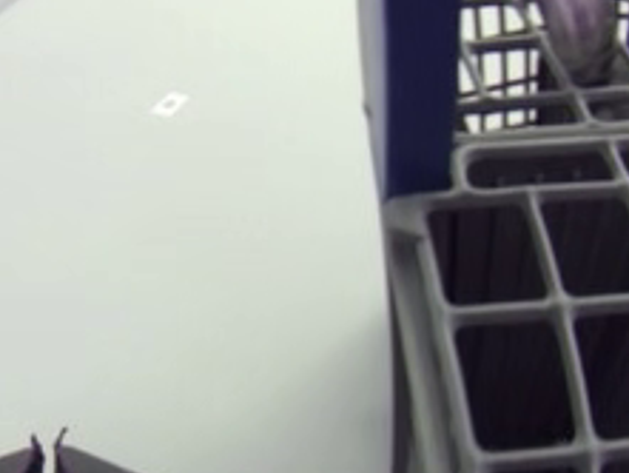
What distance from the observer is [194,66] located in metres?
0.365

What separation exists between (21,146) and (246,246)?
0.553 feet

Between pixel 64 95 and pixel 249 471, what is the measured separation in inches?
10.73

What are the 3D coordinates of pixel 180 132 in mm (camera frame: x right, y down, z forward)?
(-67, -53, 324)

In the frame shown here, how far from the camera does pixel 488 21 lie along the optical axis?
1.151ft

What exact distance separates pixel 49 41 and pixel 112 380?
0.305 meters

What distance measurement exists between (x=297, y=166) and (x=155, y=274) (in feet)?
0.269

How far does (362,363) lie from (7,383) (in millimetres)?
140

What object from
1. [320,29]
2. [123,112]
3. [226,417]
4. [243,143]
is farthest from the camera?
[320,29]

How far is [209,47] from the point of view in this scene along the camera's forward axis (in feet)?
1.242

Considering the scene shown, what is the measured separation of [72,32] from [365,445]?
366mm

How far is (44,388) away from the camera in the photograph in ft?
0.746

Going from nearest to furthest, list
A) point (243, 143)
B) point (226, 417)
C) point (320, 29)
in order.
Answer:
point (226, 417), point (243, 143), point (320, 29)

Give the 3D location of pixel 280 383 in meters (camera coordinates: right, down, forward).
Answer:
(-0.011, 0.050, 0.219)

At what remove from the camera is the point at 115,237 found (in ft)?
0.914

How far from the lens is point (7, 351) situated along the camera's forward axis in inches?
9.49

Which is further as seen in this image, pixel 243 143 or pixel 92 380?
pixel 243 143

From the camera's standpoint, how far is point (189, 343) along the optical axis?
234 millimetres

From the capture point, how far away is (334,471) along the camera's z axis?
195 millimetres

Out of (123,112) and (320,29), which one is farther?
(320,29)

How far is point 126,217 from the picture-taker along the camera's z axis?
0.286m

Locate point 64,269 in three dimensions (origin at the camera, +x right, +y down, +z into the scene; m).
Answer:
(-0.110, 0.014, 0.270)

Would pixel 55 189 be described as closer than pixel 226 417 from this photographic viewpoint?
No
